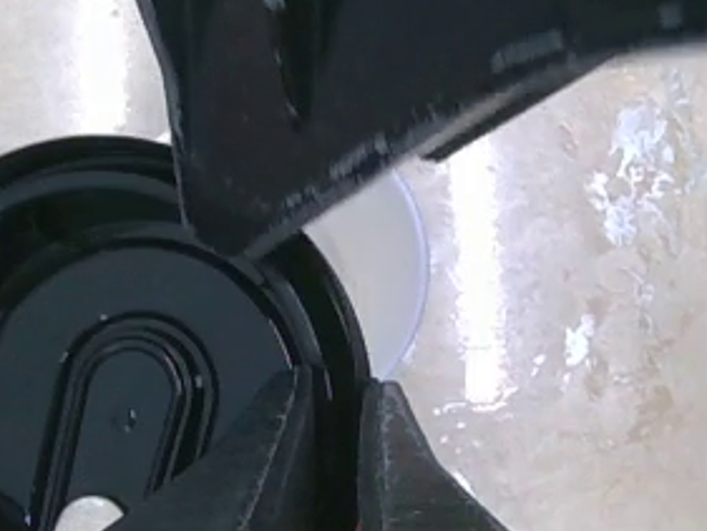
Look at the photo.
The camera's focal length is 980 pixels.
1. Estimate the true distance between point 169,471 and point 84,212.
45 mm
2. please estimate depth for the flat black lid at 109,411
166 mm
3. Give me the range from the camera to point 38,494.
167 mm
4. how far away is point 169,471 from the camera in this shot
163 mm
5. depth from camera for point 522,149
374 mm
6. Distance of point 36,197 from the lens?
158 mm
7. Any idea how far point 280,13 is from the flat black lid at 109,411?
82 mm
